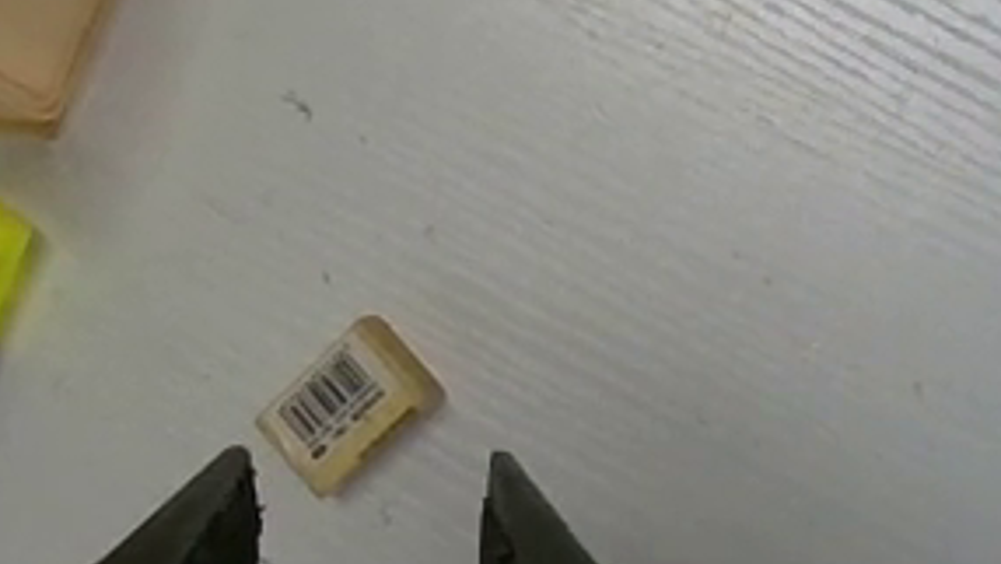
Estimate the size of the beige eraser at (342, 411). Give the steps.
Physical span ~ 3.4 cm
Endpoints: (287, 460), (411, 352)
Apparent span = sqrt((411 - 287)**2 + (460 - 352)**2) = 164 px
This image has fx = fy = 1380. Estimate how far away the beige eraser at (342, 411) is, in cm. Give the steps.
Distance from the camera = focal length * physical span / apparent span = 1380 * 3.4 / 164 = 28.6 cm
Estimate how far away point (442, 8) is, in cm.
28.0
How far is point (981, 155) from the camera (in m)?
0.253
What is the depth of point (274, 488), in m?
0.298
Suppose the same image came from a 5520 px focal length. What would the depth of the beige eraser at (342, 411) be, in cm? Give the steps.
Distance from the camera = focal length * physical span / apparent span = 5520 * 3.4 / 164 = 114.4 cm
